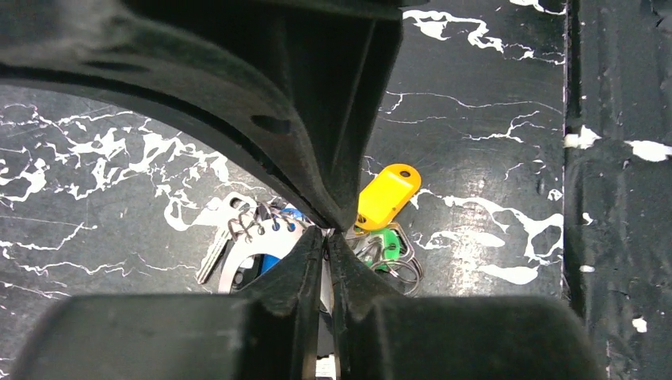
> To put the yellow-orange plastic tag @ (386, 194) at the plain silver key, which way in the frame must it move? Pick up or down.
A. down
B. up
A. down
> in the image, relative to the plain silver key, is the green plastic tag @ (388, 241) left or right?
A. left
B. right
B. right
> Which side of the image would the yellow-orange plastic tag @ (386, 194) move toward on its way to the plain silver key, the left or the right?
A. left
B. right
A. left
